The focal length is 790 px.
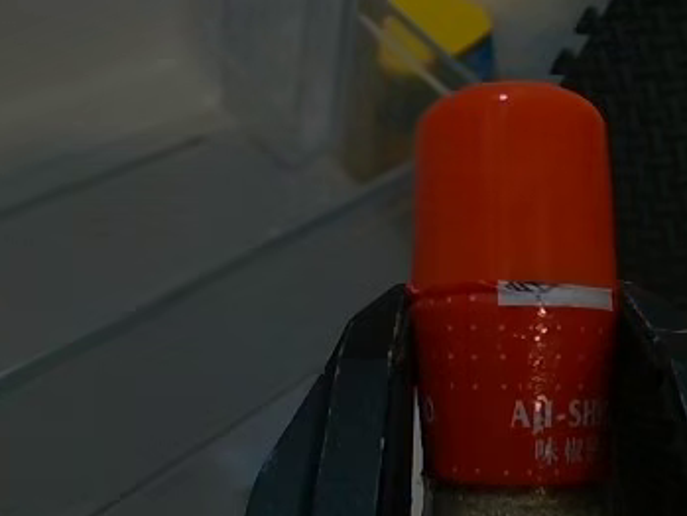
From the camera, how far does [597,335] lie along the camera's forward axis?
0.089 meters

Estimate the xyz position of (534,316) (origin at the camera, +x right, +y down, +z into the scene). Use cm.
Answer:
(2.1, 0.7, 8.7)

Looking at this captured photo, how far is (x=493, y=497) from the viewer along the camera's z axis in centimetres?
8.6

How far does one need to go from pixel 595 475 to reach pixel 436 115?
0.048 m

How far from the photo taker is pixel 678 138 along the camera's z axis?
78.4 cm

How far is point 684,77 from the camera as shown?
780mm

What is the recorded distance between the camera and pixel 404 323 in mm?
97

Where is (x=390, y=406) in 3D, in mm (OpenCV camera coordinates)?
(5, 16, 84)

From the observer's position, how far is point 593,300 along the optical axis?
8.9 cm

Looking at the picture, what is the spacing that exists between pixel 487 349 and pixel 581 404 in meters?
0.012

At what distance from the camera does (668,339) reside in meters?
0.085

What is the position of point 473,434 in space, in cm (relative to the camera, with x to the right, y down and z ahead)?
(1.5, 2.0, 8.9)

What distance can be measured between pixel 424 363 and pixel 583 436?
20 millimetres

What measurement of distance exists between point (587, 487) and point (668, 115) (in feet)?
2.595

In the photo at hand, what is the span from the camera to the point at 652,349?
0.281ft

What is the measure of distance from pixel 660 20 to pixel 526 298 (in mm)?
816

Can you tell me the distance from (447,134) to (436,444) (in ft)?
0.123

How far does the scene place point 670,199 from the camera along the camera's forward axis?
2.591ft
